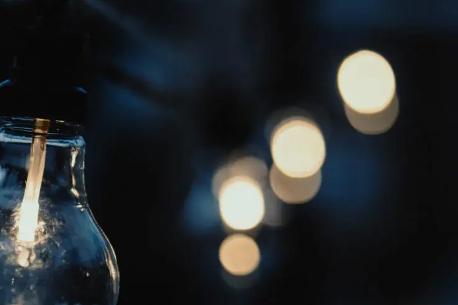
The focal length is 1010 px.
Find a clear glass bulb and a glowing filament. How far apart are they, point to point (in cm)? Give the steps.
Clear glass bulb: pixel (26, 258), depth ≈ 28.6 cm
Glowing filament: pixel (32, 189), depth ≈ 29.6 cm
Difference across the image ≈ 1.9 cm
Depth difference = 29.6 − 28.6 = 1.0 cm
Straight-line distance = √(difference across the image² + depth difference²) = √(1.9² + 1.0²) = 2.1 cm
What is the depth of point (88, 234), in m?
0.30
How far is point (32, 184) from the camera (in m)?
0.30
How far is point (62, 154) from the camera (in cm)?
30.6
